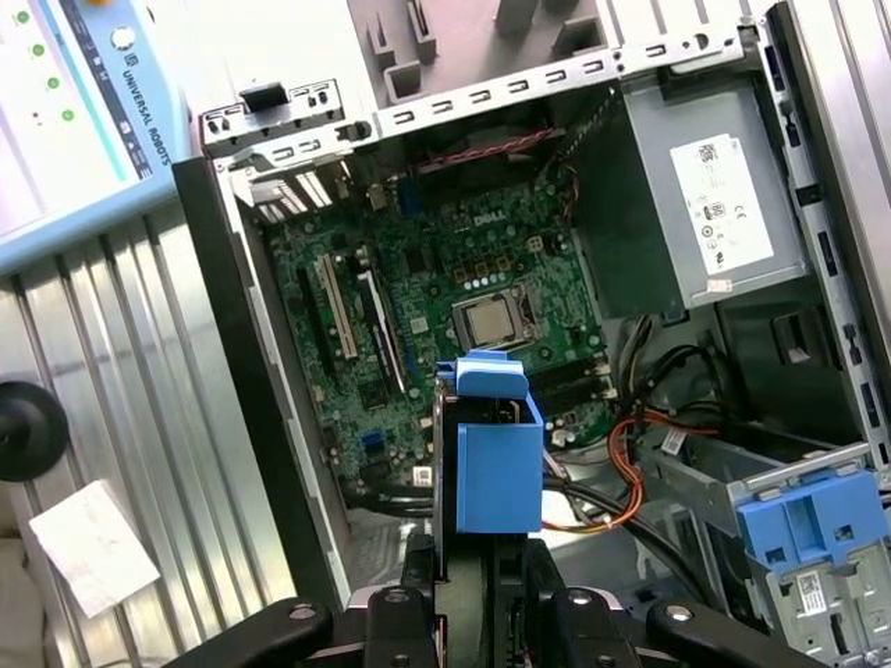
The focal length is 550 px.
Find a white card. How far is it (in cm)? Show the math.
Pixel: (85, 535)
Endpoints: (64, 501), (125, 599)
Span in the image = √((125 - 64)² + (599 - 501)²) = 115 px
Actual span ≈ 9.7 cm
Depth = focal length × actual span / span in the image = 550 × 9.7 / 115 = 46.4 cm
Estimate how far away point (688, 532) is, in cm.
39.0
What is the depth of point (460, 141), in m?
0.320
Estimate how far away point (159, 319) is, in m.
0.462
